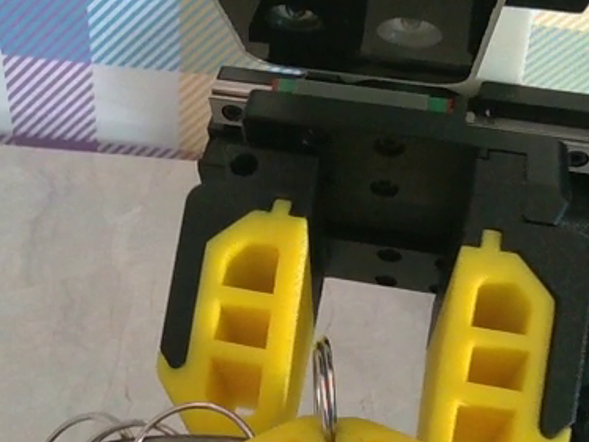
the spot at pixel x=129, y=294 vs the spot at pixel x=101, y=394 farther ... the spot at pixel x=129, y=294
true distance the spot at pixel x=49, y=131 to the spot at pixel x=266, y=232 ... 61.6 centimeters
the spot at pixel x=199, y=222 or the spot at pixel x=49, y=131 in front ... the spot at pixel x=199, y=222
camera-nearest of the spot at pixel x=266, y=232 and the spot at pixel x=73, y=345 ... the spot at pixel x=266, y=232
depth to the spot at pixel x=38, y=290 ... 45.5 centimeters
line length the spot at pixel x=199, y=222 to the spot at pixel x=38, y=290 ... 36.9 centimeters
